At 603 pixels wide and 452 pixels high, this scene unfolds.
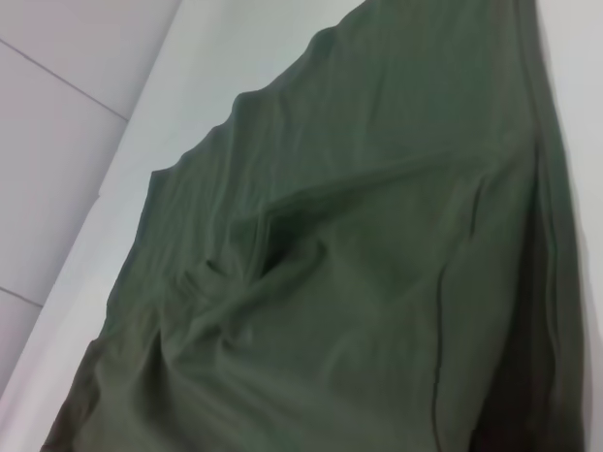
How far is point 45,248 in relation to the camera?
1031mm

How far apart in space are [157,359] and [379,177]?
0.243 meters

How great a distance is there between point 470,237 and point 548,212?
0.035 meters

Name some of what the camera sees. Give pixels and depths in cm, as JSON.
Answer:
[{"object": "shirt", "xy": [380, 286], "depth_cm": 30.1}]

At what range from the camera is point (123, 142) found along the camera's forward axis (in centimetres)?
110.1

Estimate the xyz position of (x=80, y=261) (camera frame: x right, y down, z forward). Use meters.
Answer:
(-0.337, 0.054, 0.909)

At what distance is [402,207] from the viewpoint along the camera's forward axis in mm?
326

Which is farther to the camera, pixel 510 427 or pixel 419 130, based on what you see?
pixel 419 130

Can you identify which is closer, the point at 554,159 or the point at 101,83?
the point at 554,159

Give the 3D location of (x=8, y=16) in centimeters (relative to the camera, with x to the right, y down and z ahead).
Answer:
(-52.7, -37.8, 107.5)

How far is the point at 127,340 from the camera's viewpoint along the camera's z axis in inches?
21.91

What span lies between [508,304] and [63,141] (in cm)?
101.2

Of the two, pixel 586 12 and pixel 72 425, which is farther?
pixel 72 425

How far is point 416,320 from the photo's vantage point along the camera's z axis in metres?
0.267

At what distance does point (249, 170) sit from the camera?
0.535m

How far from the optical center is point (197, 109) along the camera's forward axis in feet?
2.591

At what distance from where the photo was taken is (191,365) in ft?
1.356

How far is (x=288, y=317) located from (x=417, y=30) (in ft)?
0.730
